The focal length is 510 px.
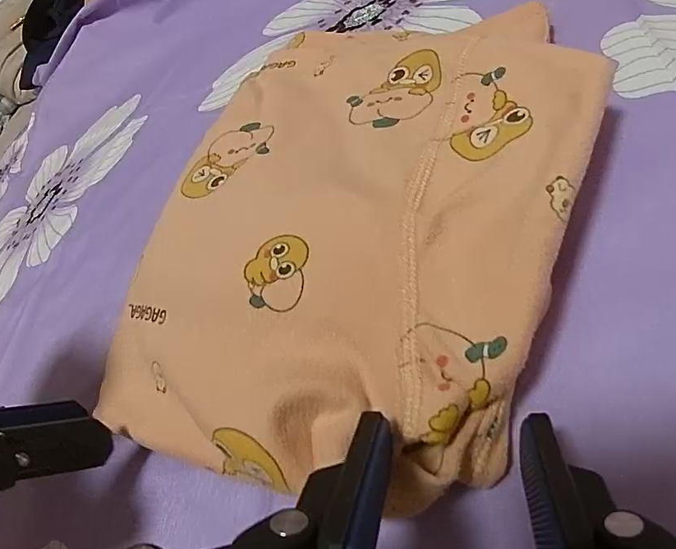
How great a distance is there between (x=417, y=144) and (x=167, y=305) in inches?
4.55

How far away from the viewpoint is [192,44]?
0.475m

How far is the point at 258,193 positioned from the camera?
19.7 cm

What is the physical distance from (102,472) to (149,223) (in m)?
0.152

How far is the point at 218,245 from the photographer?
19.0 centimetres

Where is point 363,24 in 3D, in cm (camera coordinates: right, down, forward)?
(1.0, -17.9, 33.3)

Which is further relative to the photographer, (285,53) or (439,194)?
(285,53)

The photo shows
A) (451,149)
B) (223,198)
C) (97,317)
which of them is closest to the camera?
(451,149)

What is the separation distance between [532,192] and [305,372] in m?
0.084

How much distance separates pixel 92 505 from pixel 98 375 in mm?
67

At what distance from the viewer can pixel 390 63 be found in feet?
0.745

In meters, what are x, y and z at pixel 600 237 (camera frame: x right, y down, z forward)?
(0.087, -0.013, 0.151)

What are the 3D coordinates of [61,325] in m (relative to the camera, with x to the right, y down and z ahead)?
(-0.175, 0.028, 0.280)

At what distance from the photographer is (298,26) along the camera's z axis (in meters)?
0.384

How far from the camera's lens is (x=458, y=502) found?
0.125 meters

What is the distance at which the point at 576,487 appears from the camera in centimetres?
8.1

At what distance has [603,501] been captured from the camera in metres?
0.076

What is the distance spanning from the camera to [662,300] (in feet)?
0.422

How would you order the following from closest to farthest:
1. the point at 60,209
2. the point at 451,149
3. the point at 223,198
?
1. the point at 451,149
2. the point at 223,198
3. the point at 60,209

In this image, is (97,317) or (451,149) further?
(97,317)

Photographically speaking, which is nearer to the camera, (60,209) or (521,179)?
(521,179)

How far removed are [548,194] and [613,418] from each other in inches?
2.65

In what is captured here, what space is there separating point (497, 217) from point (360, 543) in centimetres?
10.0
